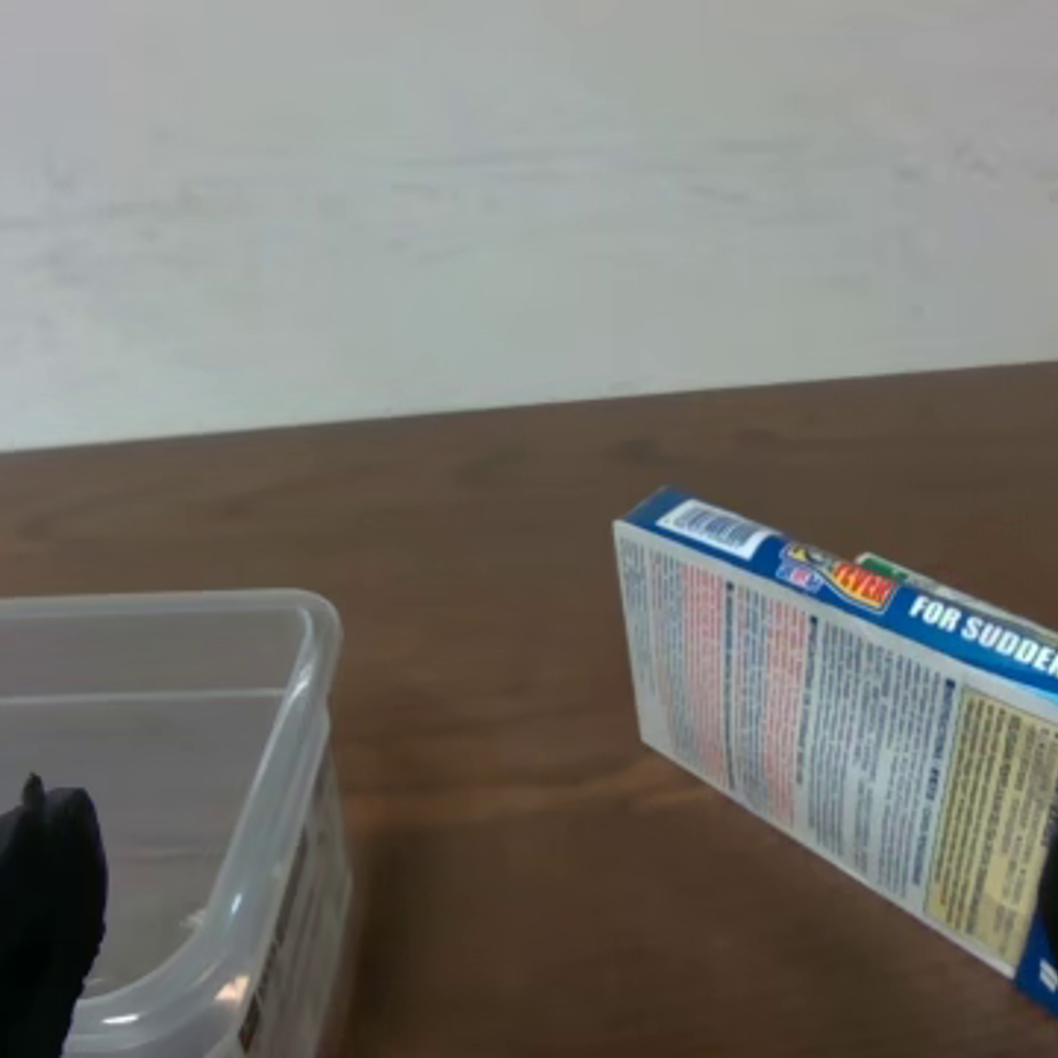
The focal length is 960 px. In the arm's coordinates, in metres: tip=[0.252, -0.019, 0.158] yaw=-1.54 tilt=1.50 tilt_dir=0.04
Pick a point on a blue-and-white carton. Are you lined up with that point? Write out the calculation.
Blue-and-white carton: pixel (868, 703)
Spot straight below the gripper: below the picture
Error right in the picture ≈ 0.069 m
Error up in the picture ≈ 0.132 m
Picture right, in the arm's axes = (cos(yaw), sin(yaw)) = (cos(-1.54), sin(-1.54)) = (0.031, -1.000)
Picture up, in the arm's axes = (-sin(yaw), cos(yaw)) = (1.000, 0.031)
Move = error right × picture right + error up × picture up = 0.069 × (0.031, -1.000) + 0.132 × (1.000, 0.031) = (0.134, -0.065) m
Goal = tip + move = (0.252, -0.019) + (0.134, -0.065) = (0.386, -0.084) m
Distance to move = √(0.134² + (-0.065)²) = 0.149 m
Lined up (within 0.02 m)? 0.149 ≥ 0.02, so no
